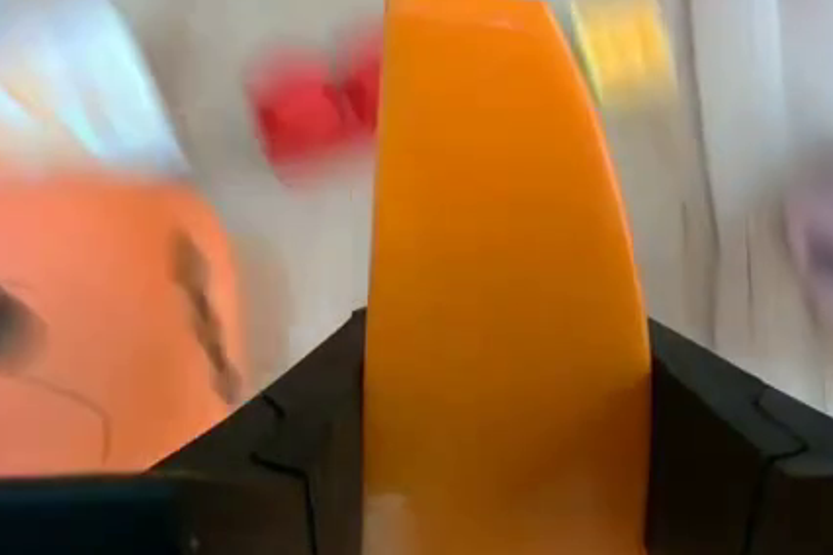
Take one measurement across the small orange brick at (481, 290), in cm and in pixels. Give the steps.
Actual size ≈ 3.4 cm
Edges: (370, 290), (640, 290)
Size in the image = 640 - 370 = 270 px
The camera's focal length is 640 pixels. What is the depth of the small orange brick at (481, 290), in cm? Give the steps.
Depth = focal length × actual size / size in the image = 640 × 3.4 / 270 = 8.1 cm
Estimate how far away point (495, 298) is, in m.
0.080
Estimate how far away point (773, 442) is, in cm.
6.2
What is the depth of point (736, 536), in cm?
6.5
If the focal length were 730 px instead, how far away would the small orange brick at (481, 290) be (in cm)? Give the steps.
Depth = focal length × actual size / size in the image = 730 × 3.4 / 270 = 9.2 cm
